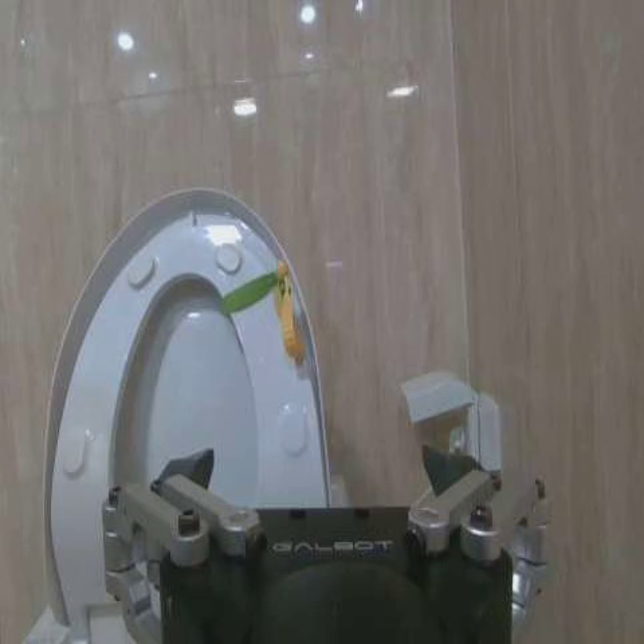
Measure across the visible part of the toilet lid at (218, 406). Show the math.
True size ~ 38.3 cm
Endpoints: (48, 420), (320, 398)
Size in the image = sqrt((320 - 48)**2 + (420 - 398)**2) = 273 px
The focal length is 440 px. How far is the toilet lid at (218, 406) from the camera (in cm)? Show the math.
Distance = focal length * true size / size in the image = 440 * 38.3 / 273 = 61.7 cm
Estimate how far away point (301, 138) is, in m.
0.899
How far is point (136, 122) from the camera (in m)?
0.910
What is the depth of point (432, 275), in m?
0.889
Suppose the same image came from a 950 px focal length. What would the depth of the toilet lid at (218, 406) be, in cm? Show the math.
Distance = focal length * true size / size in the image = 950 * 38.3 / 273 = 133.3 cm
